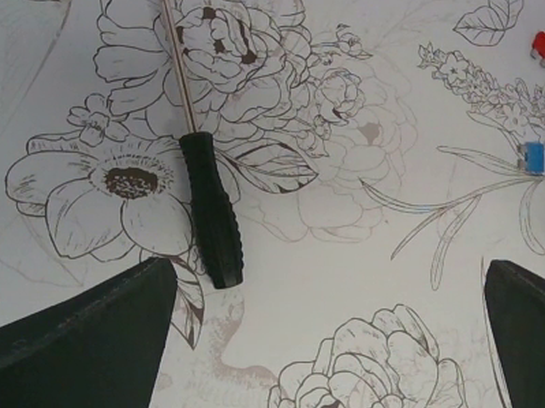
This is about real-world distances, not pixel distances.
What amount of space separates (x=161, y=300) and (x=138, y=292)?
0.055ft

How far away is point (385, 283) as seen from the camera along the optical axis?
0.957ft

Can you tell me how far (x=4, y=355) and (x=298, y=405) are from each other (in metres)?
0.210

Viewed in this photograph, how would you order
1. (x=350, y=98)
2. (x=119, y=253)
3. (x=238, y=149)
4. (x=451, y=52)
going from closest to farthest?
1. (x=119, y=253)
2. (x=238, y=149)
3. (x=350, y=98)
4. (x=451, y=52)

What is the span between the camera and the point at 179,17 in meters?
0.268

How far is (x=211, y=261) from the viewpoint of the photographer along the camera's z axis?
0.825 ft

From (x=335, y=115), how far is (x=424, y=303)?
0.118 meters

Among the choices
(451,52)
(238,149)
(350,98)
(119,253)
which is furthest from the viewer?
(451,52)

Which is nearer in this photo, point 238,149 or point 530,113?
point 238,149

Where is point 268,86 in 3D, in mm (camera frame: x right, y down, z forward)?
(-2, -61, 279)

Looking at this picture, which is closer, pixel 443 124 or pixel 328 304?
pixel 328 304

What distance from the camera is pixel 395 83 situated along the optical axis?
0.303 meters

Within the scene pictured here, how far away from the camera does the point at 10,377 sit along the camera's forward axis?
0.266 feet

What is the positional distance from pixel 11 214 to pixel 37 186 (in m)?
0.016

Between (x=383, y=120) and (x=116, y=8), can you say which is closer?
(x=116, y=8)

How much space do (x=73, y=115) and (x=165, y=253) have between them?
0.074 meters

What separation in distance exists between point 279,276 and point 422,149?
11.3 centimetres

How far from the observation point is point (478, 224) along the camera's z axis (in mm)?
313

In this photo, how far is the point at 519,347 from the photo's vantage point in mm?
117

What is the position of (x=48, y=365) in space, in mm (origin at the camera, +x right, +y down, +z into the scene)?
(-36, 26, 91)

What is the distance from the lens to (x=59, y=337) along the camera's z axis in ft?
0.311

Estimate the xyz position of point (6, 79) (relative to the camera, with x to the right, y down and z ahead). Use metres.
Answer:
(-0.114, -0.054, 0.244)

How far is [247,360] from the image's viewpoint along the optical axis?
0.266 metres
